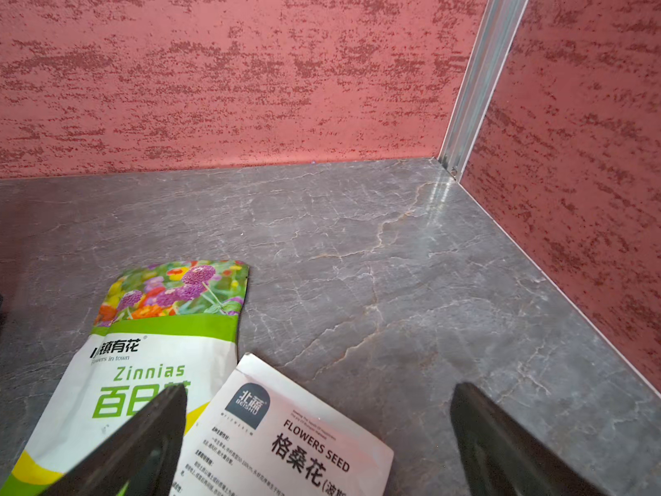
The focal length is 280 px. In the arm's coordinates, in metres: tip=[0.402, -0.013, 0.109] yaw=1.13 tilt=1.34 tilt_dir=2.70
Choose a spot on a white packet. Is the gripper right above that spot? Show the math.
White packet: at (288, 442)
Where the gripper would land: (316, 477)
Gap right in the picture ≈ -0.017 m
Gap up in the picture ≈ 0.014 m
Picture right, in the arm's axes = (cos(yaw), sin(yaw)) = (cos(1.13), sin(1.13)) = (0.427, 0.904)
Picture up, in the arm's axes = (-sin(yaw), cos(yaw)) = (-0.904, 0.427)
Move = gap right × picture right + gap up × picture up = -0.017 × (0.427, 0.904) + 0.014 × (-0.904, 0.427) = (-0.020, -0.009) m
New position = tip + move = (0.402, -0.013) + (-0.020, -0.009) = (0.382, -0.022) m
Length of the move = √((-0.020)² + (-0.009)²) = 0.022 m
Lined up (within 0.02 m)? 0.022 ≥ 0.02, so no
